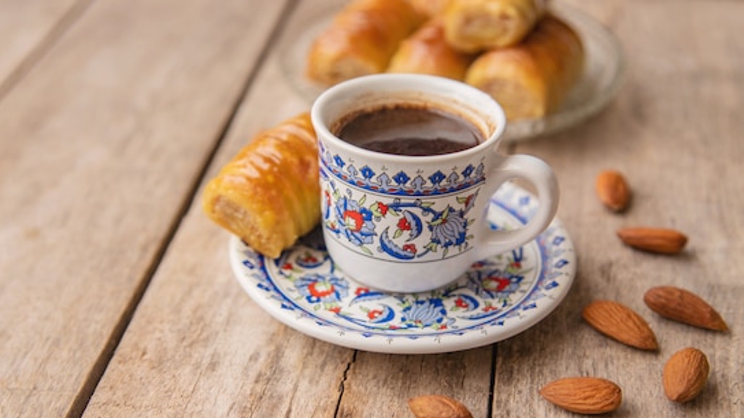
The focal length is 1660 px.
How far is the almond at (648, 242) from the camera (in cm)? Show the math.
Edge pixels: (617, 236), (688, 241)
True size ≈ 2.5 cm
Size in the image = √((688 − 617)² + (241 − 236)²) = 71 px
Distance = focal length × true size / size in the image = 1660 × 2.5 / 71 = 58.5 cm
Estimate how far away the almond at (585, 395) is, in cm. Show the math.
Edge pixels: (540, 394), (621, 394)
True size ≈ 2.5 cm
Size in the image = 621 − 540 = 81 px
Distance = focal length × true size / size in the image = 1660 × 2.5 / 81 = 51.2 cm
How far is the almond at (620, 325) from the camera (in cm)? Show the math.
Edge pixels: (583, 308), (658, 346)
True size ≈ 2.8 cm
Size in the image = √((658 − 583)² + (346 − 308)²) = 84 px
Distance = focal length × true size / size in the image = 1660 × 2.8 / 84 = 55.3 cm
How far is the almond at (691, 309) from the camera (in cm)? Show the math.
Edge pixels: (643, 299), (726, 323)
True size ≈ 2.9 cm
Size in the image = √((726 − 643)² + (323 − 299)²) = 86 px
Distance = focal length × true size / size in the image = 1660 × 2.9 / 86 = 56.0 cm
